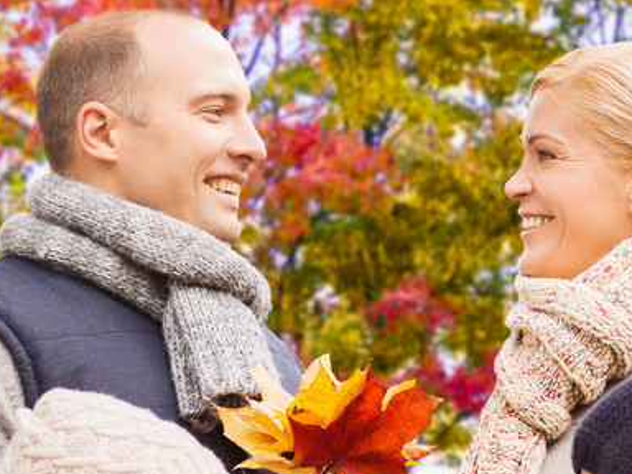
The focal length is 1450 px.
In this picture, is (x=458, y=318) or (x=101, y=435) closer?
(x=101, y=435)

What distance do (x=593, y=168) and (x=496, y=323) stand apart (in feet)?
27.7

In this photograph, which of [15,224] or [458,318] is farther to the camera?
[458,318]

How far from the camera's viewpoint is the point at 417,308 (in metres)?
10.1

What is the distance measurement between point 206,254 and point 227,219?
19cm

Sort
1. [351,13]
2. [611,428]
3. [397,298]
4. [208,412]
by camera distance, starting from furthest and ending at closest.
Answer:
[351,13]
[397,298]
[208,412]
[611,428]

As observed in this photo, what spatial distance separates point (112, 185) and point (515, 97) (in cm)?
999

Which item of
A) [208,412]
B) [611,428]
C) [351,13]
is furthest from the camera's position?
[351,13]

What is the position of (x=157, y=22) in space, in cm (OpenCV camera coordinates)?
(-31, -42, 281)

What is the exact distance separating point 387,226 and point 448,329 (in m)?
0.94

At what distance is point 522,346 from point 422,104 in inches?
370

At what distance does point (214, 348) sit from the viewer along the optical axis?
2434mm

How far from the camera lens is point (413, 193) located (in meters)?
11.3

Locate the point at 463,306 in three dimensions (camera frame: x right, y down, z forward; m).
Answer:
(1.08, 0.52, 10.86)

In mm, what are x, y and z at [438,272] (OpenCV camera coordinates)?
(943, 278, 11359)

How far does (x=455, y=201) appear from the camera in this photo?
11412 millimetres

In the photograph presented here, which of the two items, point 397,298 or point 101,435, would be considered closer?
point 101,435

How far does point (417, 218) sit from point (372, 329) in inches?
56.1

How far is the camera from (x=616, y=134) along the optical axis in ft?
8.15

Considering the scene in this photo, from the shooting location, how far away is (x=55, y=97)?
281 cm

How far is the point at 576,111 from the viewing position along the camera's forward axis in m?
2.51

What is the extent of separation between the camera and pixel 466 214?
1128 centimetres

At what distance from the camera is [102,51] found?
279 cm
